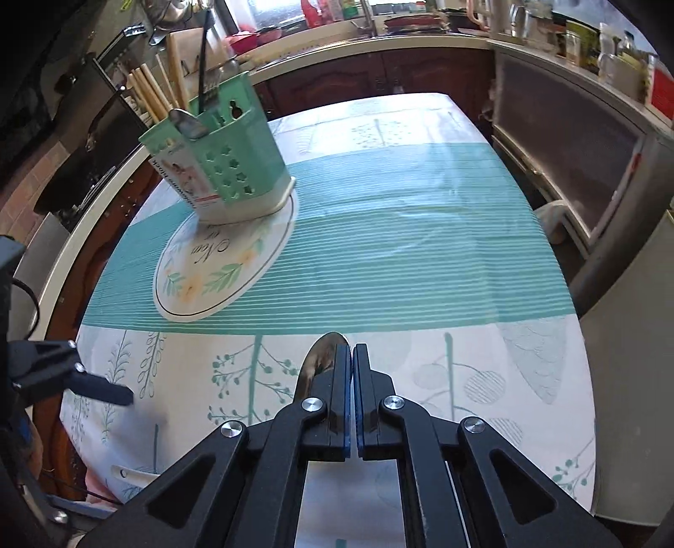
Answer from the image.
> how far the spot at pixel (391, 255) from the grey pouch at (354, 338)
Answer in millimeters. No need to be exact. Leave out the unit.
Grey pouch not found
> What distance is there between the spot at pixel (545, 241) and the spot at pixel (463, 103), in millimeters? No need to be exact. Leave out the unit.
996
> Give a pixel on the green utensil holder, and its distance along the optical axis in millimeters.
(236, 169), 232 mm
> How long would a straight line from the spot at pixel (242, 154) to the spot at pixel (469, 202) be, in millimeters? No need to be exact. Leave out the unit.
231
